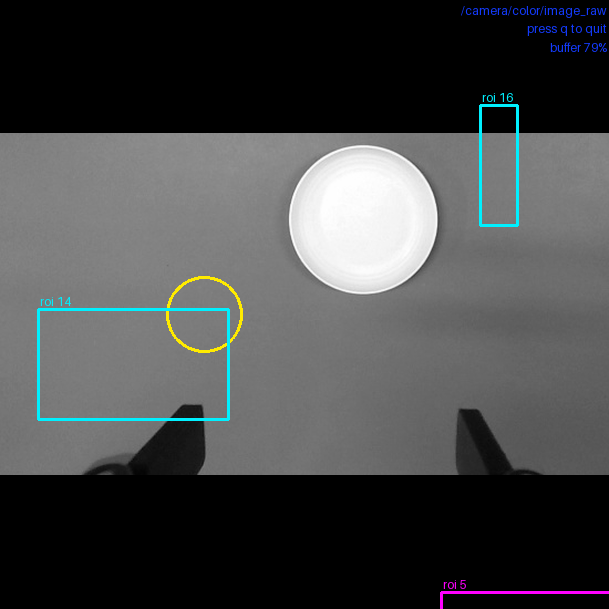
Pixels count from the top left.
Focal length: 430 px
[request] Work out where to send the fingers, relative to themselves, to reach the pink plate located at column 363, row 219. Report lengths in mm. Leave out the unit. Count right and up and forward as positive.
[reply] +18, +95, +432
